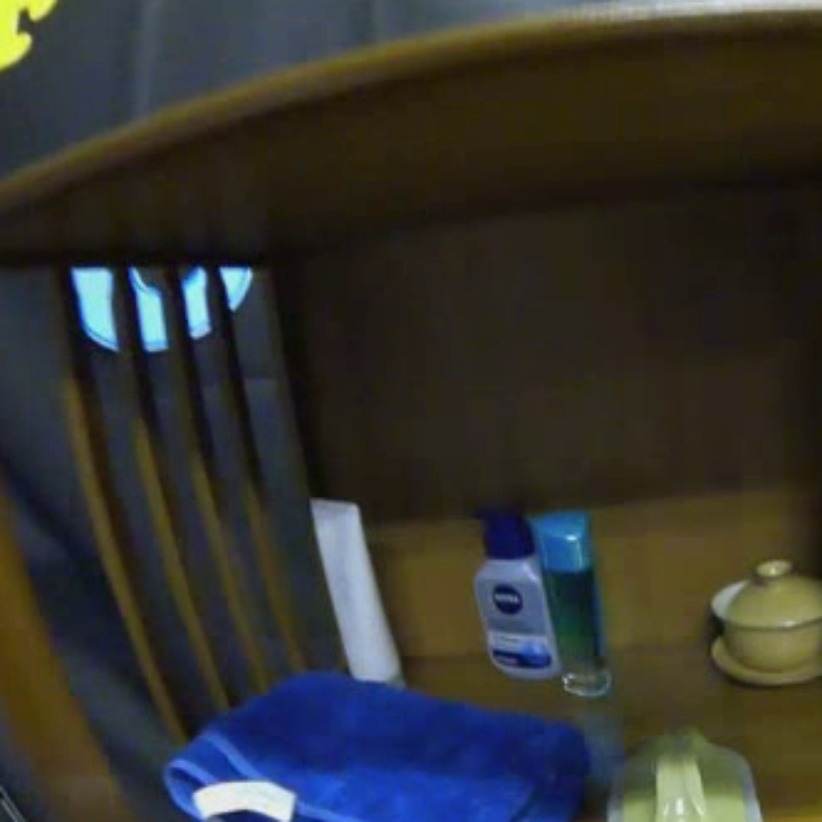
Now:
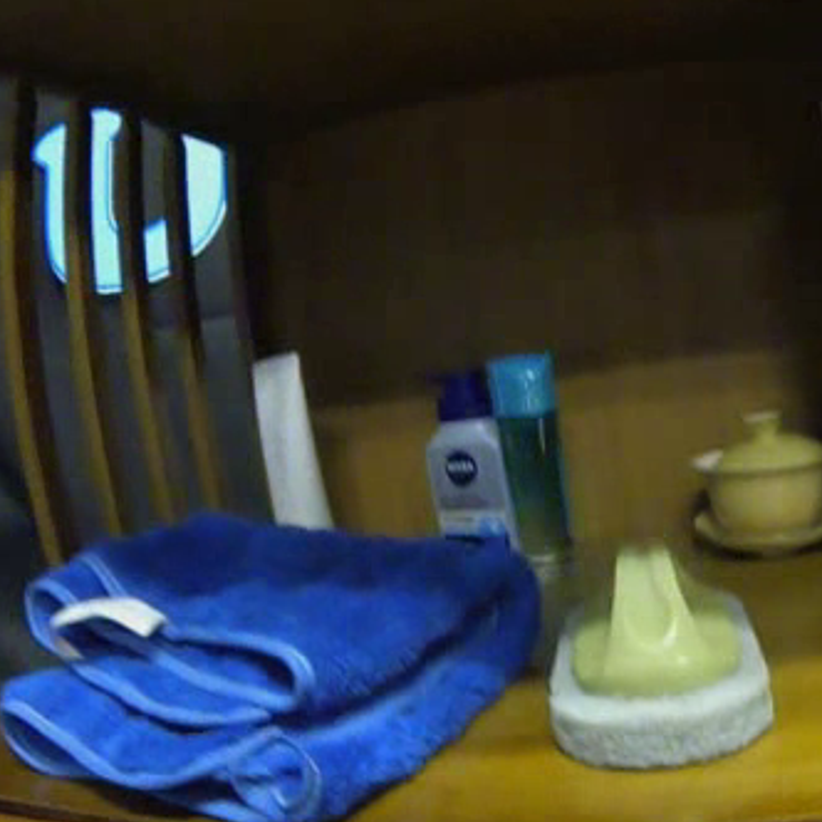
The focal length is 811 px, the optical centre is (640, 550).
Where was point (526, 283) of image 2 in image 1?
[561, 406]
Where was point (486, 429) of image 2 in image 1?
[530, 570]
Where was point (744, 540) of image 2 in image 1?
[753, 674]
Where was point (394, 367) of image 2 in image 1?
[438, 487]
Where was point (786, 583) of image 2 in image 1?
[786, 714]
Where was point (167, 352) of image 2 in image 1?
[232, 493]
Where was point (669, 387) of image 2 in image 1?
[693, 518]
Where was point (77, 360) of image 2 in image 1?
[162, 536]
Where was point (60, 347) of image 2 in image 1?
[145, 527]
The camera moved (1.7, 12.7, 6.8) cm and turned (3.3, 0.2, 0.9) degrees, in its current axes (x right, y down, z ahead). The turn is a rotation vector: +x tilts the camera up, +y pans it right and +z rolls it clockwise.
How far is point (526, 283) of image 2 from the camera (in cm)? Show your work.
In image 1: (561, 406)
Lens distortion: too large to triangulate
Depth by eye ~ 50.5 cm
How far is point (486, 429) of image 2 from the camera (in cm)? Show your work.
In image 1: (530, 570)
Lens distortion: too large to triangulate
Depth by eye ~ 47.0 cm
